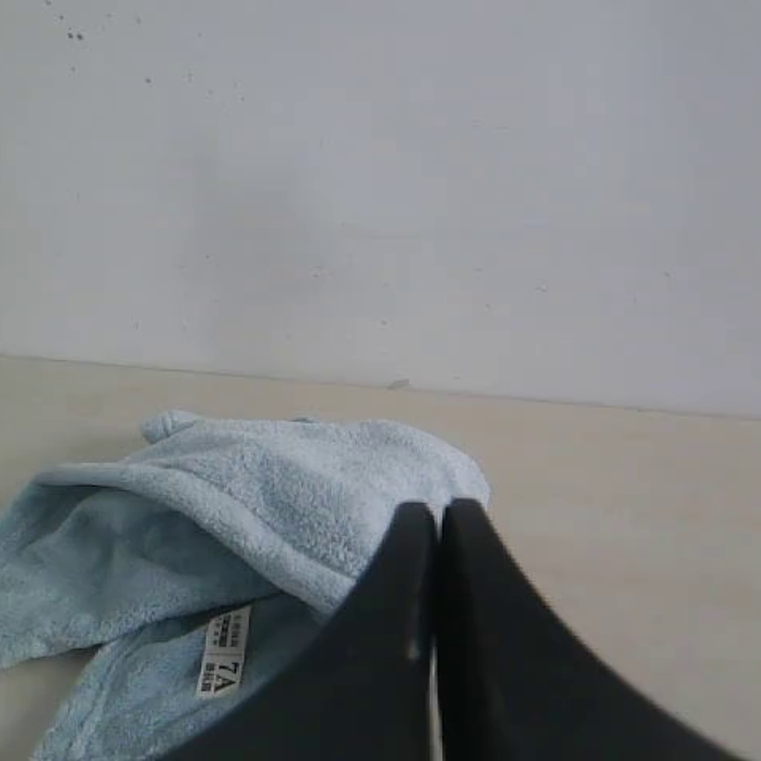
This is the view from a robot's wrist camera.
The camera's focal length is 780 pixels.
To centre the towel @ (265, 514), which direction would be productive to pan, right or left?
left
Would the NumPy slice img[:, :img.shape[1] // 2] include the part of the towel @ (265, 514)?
yes
